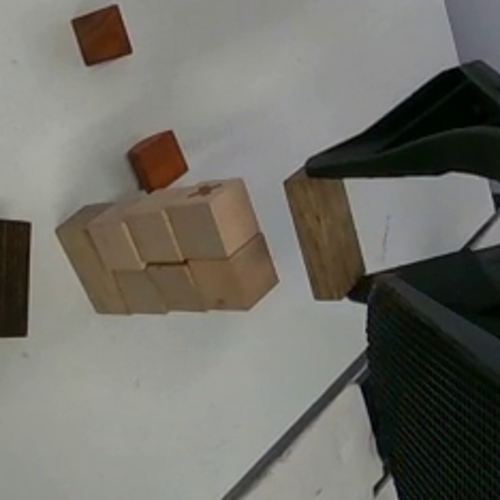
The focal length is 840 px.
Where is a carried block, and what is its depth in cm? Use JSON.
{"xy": [321, 233], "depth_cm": 37.7}
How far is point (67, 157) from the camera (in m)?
0.495
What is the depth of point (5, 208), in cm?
46.1
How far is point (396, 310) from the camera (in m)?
0.129
